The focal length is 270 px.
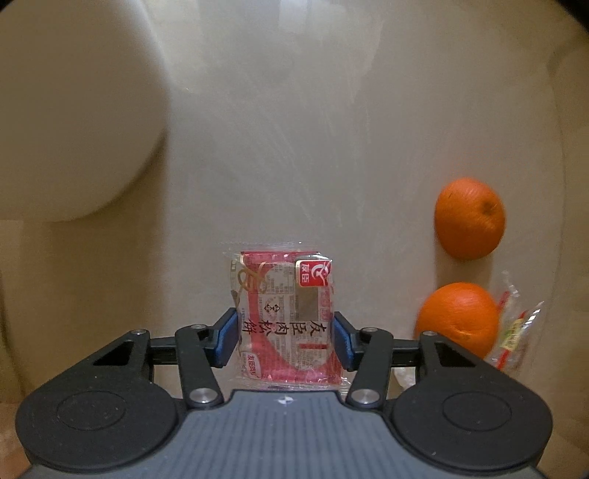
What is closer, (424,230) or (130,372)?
(130,372)

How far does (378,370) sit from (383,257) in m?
0.164

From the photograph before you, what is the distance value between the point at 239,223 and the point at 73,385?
177 mm

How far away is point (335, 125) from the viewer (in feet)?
0.685

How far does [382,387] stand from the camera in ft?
0.200

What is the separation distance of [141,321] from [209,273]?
83mm

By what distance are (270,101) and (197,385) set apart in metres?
0.217

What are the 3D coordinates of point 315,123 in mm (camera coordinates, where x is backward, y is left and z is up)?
(-209, -29, 108)

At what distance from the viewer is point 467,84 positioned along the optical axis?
199mm

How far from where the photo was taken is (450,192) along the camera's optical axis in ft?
0.671

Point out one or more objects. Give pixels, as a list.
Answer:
- red pastry packet (285, 317)

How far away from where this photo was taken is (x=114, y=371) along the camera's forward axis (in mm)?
61

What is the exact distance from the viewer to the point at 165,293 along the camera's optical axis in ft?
0.731

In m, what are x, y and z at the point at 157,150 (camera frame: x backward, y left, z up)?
(-0.215, 0.108, 0.091)

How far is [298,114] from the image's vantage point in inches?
8.20

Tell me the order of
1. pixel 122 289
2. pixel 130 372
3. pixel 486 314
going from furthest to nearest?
1. pixel 122 289
2. pixel 486 314
3. pixel 130 372

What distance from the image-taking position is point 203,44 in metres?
0.200
